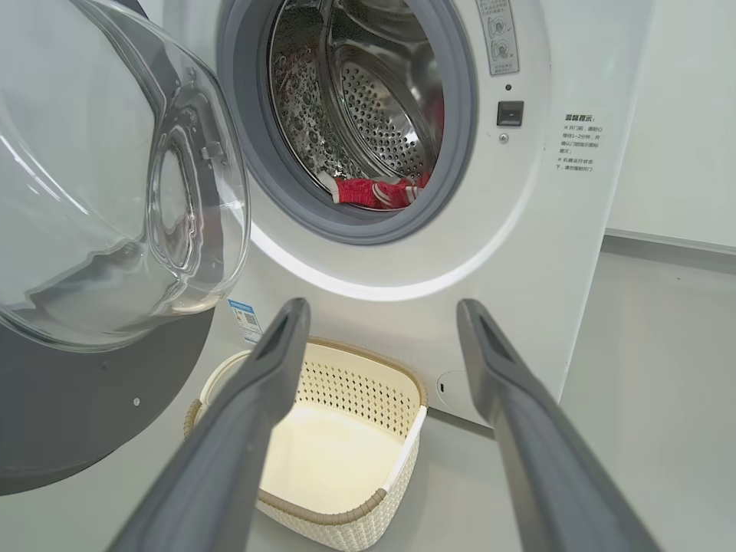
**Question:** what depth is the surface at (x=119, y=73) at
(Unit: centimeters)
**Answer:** 25.8 cm

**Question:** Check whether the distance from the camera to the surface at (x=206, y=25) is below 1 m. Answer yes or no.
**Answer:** yes

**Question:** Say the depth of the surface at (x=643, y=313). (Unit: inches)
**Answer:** 29.5 in

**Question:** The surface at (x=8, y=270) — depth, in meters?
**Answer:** 0.212 m

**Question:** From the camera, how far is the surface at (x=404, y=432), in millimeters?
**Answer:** 545 mm

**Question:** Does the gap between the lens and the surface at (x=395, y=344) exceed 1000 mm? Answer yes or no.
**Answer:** no

